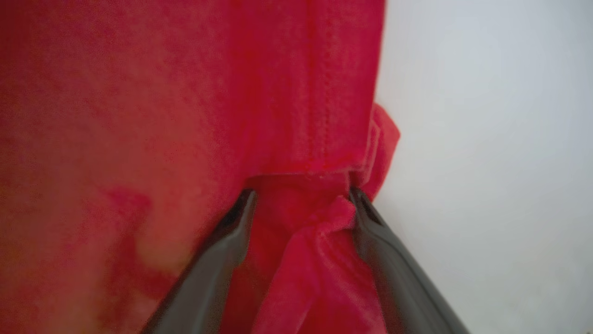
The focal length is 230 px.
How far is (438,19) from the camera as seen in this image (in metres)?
0.092
